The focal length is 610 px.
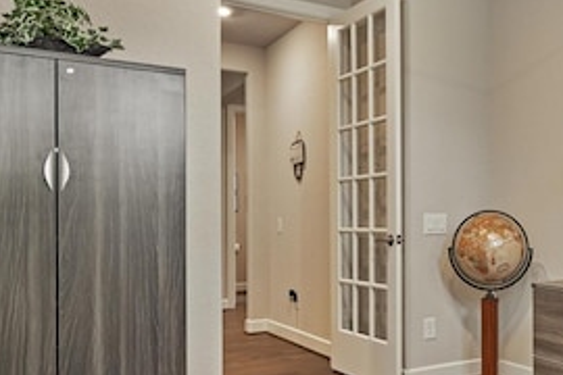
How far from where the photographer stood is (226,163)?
8.01 m

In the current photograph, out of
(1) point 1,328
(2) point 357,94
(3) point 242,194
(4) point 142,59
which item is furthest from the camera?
(3) point 242,194

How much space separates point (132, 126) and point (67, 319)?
81cm

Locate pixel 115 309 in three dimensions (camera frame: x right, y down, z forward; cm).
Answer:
(-64, 50, 270)

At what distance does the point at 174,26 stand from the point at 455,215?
6.76ft

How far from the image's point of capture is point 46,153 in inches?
104

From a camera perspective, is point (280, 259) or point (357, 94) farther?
point (280, 259)

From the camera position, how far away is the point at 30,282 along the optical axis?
260 cm

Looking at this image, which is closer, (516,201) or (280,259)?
(516,201)

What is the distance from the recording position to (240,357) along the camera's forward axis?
5.15 m

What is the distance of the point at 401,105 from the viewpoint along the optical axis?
3.92 metres

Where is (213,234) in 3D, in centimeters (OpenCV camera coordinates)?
(-33, 26, 346)

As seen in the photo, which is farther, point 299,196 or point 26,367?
point 299,196

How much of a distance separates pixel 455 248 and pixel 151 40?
2.03m

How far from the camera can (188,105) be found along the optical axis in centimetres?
343

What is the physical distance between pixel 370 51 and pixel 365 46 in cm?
10

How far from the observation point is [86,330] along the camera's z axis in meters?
2.66

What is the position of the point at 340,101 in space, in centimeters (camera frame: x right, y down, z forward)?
(45, -62, 451)

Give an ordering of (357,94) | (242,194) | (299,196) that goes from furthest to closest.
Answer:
1. (242,194)
2. (299,196)
3. (357,94)

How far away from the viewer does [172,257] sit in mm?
2800

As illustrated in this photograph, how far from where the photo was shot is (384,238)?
396 cm

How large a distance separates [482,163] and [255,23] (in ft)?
8.30

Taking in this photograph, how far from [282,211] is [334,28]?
1993 mm
